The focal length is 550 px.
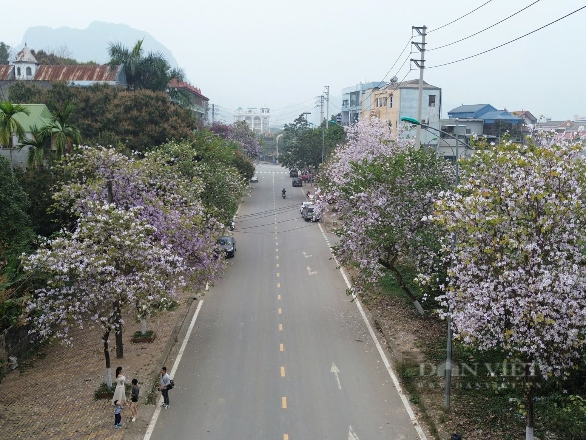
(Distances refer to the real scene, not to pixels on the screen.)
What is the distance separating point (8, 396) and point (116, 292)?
14.5 feet

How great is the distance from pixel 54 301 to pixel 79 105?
22.4 meters

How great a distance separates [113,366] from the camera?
17576 millimetres

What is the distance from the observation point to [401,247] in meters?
20.1

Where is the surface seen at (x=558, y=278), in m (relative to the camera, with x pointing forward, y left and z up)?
(10.80, -5.28, -1.16)

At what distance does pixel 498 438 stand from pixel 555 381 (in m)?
2.93

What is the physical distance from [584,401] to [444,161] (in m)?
10.5

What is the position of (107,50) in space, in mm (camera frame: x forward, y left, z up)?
(46200, 15312, 13989)

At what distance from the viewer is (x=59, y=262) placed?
14.7 m

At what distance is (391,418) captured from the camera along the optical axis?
14654 mm

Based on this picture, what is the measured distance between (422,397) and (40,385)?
36.4ft

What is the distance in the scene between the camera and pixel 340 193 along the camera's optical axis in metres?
23.7

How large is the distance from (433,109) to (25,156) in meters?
37.0

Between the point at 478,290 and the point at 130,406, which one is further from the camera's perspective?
the point at 130,406

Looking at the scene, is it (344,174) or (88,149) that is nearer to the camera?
(88,149)

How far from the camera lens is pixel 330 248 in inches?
1421

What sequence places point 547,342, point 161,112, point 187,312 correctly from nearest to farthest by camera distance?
point 547,342
point 187,312
point 161,112

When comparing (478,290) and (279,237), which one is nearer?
(478,290)

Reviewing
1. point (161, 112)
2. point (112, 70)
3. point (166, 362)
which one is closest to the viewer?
point (166, 362)

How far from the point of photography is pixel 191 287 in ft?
65.8

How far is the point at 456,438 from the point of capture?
41.1ft

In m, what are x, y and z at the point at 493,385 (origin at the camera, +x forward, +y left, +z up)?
(13.11, -4.82, -3.96)

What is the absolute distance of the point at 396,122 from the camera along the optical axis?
5453 centimetres
